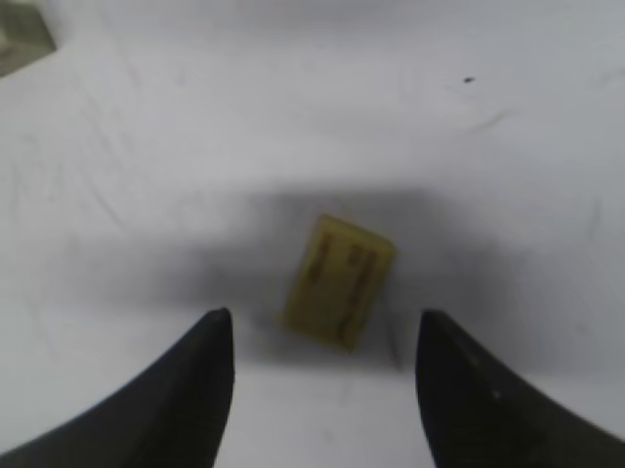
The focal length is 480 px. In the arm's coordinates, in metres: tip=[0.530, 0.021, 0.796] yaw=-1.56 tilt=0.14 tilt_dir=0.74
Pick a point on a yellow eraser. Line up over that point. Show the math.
Yellow eraser: at (340, 282)
Spot straight below the gripper: (329, 320)
Error right in the image ≈ 0.003 m
Error up in the image ≈ 0.011 m
Image right, in the arm's axes = (cos(yaw), sin(yaw)) = (cos(-1.56), sin(-1.56)) = (0.011, -1.000)
Image up, in the arm's axes = (-sin(yaw), cos(yaw)) = (1.000, 0.011)
Move = error right × image right + error up × image up = 0.003 × (0.011, -1.000) + 0.011 × (1.000, 0.011) = (0.011, -0.003) m
Goal = tip + move = (0.530, 0.021) + (0.011, -0.003) = (0.541, 0.018) m
Length of the move = √(0.011² + (-0.003)²) = 0.011 m
Lined up already (within 0.02 m)? 0.011 < 0.02, so yes
